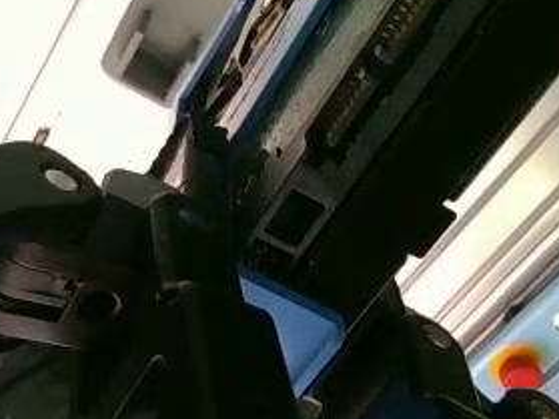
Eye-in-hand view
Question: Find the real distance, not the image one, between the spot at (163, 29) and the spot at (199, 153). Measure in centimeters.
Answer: Roughly 36.0 centimeters in a straight line.

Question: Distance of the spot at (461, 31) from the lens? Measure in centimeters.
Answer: Close to 11.6 centimeters.

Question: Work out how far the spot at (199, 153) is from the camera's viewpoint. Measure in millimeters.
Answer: 146 millimeters, roughly.

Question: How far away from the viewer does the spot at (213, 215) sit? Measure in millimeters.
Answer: Approximately 119 millimeters.

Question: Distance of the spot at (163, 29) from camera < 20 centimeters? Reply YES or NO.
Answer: NO

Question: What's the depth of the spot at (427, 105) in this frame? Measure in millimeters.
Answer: Somewhere near 118 millimeters.

